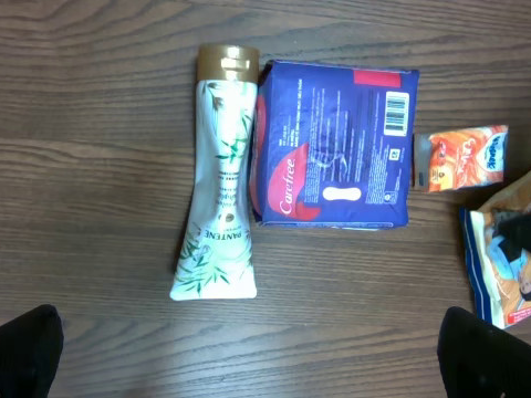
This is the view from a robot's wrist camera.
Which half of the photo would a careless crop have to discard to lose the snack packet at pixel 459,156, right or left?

right

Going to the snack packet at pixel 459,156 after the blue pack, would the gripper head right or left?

right

